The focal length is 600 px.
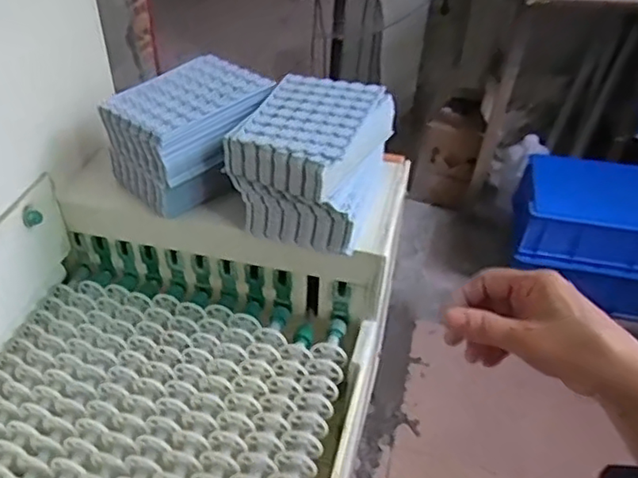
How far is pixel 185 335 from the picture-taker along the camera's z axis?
686 mm

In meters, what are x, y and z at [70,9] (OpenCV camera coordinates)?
(-0.307, -0.282, 0.717)

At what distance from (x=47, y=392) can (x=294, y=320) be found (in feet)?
0.973

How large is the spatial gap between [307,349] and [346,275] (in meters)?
0.095

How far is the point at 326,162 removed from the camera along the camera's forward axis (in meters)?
0.583

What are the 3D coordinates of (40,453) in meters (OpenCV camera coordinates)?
(-0.280, 0.218, 0.552)

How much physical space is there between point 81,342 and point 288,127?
1.137 ft

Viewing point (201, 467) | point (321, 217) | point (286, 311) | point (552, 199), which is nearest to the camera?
point (201, 467)

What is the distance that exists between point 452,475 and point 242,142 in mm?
1269

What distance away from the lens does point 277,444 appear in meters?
0.580

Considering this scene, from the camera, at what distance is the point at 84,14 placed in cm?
73.4

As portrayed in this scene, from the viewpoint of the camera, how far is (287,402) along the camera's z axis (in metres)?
0.623

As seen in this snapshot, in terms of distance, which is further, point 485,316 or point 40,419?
point 40,419

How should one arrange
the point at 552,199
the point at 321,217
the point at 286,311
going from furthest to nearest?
the point at 552,199, the point at 286,311, the point at 321,217

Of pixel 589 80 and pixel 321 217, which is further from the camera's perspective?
pixel 589 80

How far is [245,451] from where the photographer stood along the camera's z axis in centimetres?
57.2

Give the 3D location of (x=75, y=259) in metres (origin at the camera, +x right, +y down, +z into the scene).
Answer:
(-0.331, 0.029, 0.770)

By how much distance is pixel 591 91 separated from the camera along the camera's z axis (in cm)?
241.9

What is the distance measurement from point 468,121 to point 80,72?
5.714ft

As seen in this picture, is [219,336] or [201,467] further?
[219,336]

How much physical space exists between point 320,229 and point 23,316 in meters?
0.392

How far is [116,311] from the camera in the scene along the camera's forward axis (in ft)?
2.327

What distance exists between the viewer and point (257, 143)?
1.983ft
